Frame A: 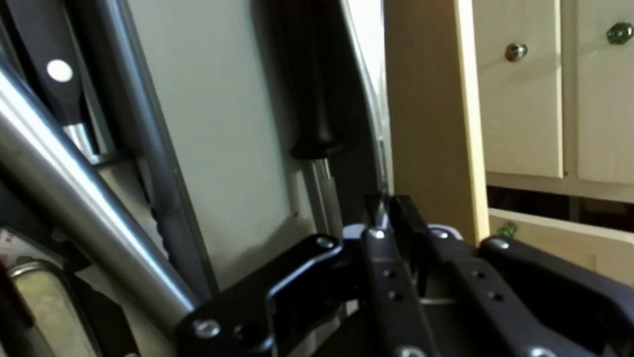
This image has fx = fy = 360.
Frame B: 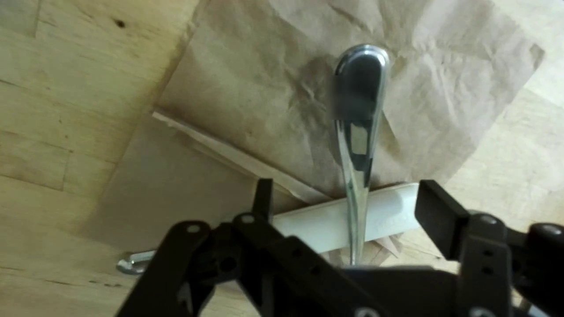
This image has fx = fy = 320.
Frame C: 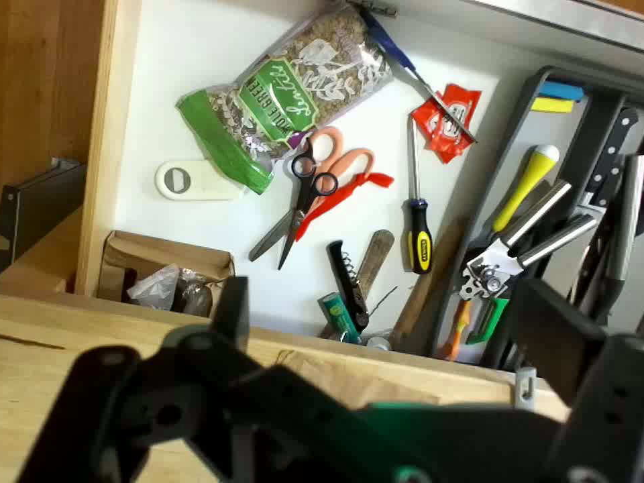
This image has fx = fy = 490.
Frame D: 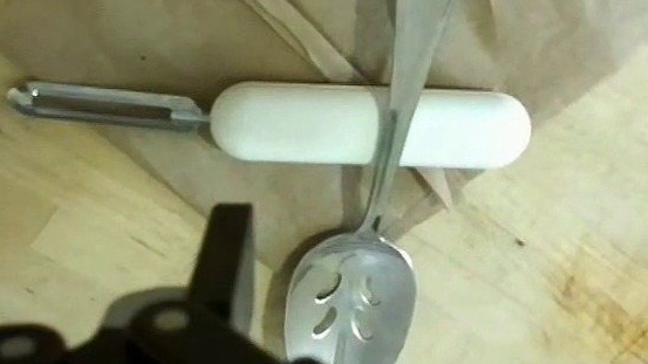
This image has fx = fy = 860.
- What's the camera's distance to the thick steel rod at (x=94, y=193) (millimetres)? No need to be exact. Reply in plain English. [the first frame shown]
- Along the camera's viewing axis, the thick steel rod at (x=94, y=193) is 130 millimeters out.
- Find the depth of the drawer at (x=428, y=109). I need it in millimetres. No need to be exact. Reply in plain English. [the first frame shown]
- The depth at the drawer at (x=428, y=109) is 186 millimeters.
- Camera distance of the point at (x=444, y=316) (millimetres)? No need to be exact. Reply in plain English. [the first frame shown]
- The point at (x=444, y=316) has a depth from the camera of 90 millimeters.
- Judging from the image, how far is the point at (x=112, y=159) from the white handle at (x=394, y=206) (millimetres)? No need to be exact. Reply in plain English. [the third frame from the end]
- Taking depth into account, the point at (x=112, y=159) and the white handle at (x=394, y=206) are 151 millimeters apart.
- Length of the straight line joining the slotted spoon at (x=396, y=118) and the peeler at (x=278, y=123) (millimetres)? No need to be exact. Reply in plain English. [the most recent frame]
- In the real scene, the slotted spoon at (x=396, y=118) and the peeler at (x=278, y=123) are separated by 41 millimeters, point to point.
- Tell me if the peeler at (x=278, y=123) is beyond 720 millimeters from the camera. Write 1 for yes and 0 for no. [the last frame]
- 0
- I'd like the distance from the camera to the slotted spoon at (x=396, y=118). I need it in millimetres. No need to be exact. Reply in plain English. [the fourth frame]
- The estimated depth of the slotted spoon at (x=396, y=118) from the camera is 298 millimeters.
